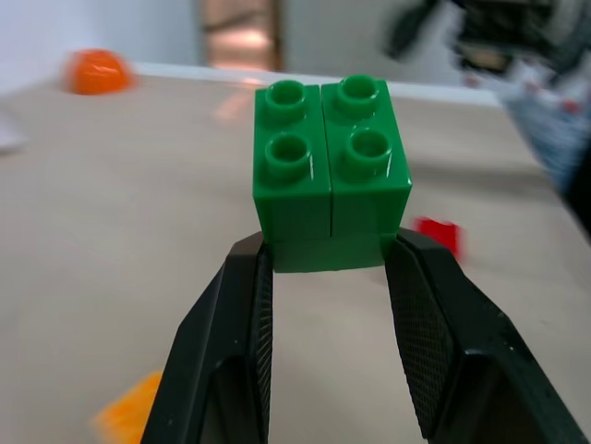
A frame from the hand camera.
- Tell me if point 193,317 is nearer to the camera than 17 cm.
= Yes
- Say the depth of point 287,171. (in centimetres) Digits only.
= 7.7
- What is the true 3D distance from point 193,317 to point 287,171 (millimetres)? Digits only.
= 35
